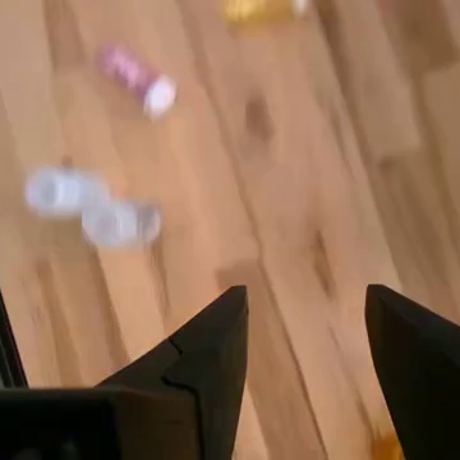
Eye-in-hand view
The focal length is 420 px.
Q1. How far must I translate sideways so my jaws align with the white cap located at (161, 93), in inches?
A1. Probably 3.7 inches left.

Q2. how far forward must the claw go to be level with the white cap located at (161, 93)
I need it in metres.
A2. Still 0.230 metres.

